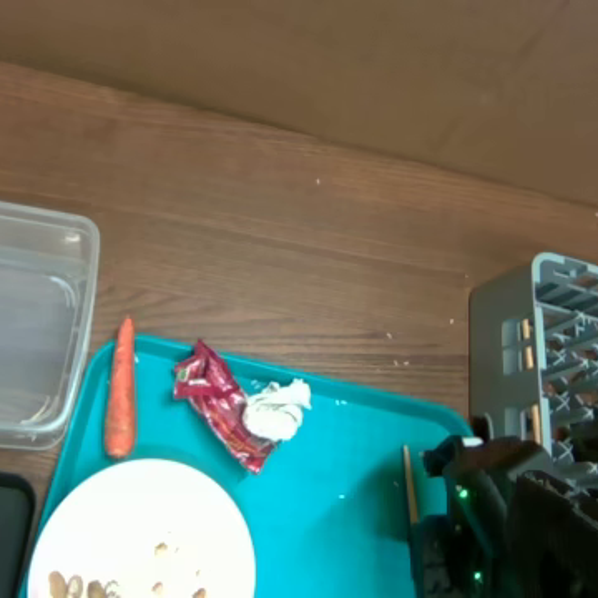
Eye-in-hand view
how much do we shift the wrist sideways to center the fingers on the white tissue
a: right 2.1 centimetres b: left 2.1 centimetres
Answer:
a
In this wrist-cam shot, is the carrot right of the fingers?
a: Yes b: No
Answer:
b
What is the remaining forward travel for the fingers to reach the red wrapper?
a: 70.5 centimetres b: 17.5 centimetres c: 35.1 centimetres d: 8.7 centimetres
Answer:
c
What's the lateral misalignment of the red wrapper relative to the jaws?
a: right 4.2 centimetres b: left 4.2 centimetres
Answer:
b
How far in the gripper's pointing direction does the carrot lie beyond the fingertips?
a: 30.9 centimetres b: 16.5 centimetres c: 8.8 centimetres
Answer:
a
